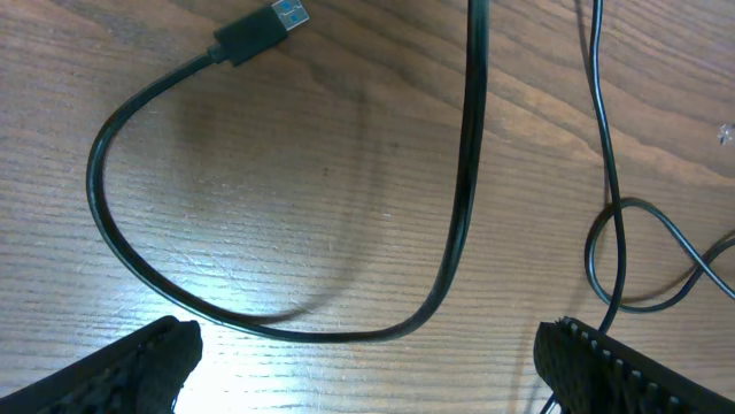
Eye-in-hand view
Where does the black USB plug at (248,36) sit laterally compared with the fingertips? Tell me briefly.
Best guess: 51 mm to the left.
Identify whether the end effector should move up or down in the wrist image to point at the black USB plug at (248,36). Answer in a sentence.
Shift up, then it points at the black USB plug at (248,36).
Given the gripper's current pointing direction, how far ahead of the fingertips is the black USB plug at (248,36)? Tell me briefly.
Around 103 mm to go.
